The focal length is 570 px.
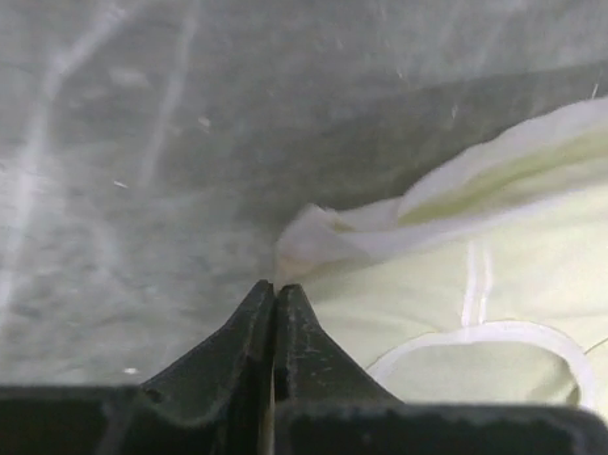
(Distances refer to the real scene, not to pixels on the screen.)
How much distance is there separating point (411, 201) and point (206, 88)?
0.07 metres

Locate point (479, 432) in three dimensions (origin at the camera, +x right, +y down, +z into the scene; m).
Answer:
(0.010, 0.012, 0.033)

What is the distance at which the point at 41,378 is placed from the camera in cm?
18.4

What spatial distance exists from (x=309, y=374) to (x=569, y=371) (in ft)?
0.62

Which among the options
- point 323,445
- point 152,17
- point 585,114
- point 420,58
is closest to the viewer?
point 323,445

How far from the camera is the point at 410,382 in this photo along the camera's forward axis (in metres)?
0.22

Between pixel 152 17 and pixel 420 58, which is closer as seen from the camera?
pixel 152 17

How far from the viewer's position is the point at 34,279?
16.7cm

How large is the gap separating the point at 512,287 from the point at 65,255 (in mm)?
152

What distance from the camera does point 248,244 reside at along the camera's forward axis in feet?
0.59

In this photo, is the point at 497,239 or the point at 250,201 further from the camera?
the point at 497,239

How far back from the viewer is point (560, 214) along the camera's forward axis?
195mm

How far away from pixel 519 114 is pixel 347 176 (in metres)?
0.06

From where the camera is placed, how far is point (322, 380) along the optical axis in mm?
82

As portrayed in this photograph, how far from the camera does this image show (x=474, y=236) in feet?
0.62

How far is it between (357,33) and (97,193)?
0.09m

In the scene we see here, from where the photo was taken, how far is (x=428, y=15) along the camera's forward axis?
15.8 cm

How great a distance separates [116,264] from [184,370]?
0.09 meters

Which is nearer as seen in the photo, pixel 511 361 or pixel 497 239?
pixel 497 239

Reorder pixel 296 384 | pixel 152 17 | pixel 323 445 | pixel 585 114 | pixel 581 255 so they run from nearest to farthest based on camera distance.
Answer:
pixel 323 445
pixel 296 384
pixel 152 17
pixel 585 114
pixel 581 255

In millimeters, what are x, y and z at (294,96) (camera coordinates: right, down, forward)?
(-3, -37, 160)

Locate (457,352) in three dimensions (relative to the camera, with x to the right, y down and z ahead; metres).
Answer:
(0.058, 0.047, 0.215)

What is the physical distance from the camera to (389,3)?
154mm
